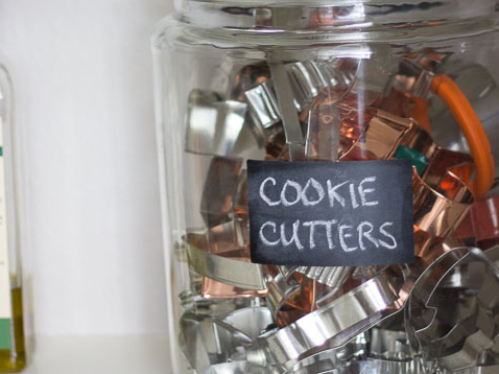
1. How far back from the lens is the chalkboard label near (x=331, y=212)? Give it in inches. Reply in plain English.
It's roughly 39.3 in from the lens.
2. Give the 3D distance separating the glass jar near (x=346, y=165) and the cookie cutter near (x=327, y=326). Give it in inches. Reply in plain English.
I get 3.9 in.
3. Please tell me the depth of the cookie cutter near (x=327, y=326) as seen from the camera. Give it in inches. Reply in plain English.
The camera is 39.6 in from the cookie cutter near (x=327, y=326).
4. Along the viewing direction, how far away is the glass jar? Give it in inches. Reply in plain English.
It's roughly 39.2 in from the lens.
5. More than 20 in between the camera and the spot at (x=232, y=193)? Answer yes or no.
yes
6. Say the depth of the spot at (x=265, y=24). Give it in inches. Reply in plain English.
40.3 in, roughly.
